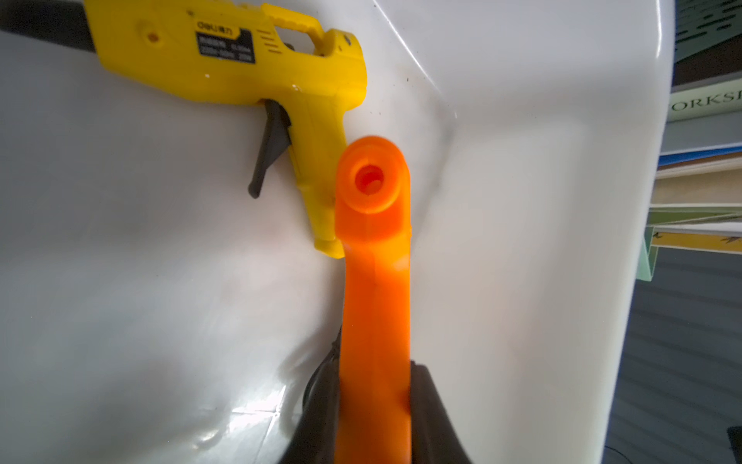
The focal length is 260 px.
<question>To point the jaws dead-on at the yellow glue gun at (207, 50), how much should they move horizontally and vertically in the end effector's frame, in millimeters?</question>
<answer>Move the gripper 60 mm left and 100 mm up.</answer>
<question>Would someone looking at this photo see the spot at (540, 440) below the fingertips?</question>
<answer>Yes.</answer>
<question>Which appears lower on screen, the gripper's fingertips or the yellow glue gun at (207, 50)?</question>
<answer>In the picture, the gripper's fingertips appear lower than the yellow glue gun at (207, 50).</answer>
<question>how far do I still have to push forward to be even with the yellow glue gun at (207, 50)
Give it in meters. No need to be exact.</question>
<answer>That'd be 0.05 m.</answer>
